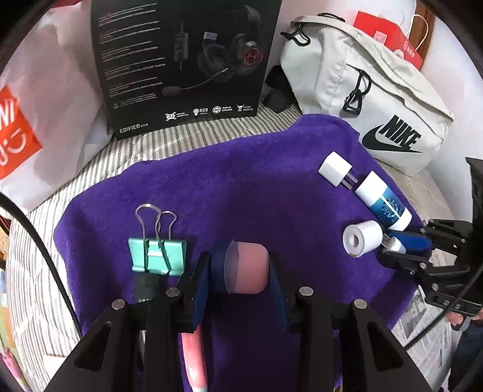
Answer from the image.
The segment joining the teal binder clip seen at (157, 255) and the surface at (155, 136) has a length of 17 centimeters.
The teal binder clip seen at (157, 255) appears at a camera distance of 12 centimeters.
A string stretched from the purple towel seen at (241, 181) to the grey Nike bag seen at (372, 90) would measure 22 centimeters.
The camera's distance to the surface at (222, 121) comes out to 24 centimeters.
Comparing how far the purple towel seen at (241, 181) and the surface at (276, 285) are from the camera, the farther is the purple towel seen at (241, 181).
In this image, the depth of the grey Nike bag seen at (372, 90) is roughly 16 centimeters.
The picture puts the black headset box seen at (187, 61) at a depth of 15 centimeters.
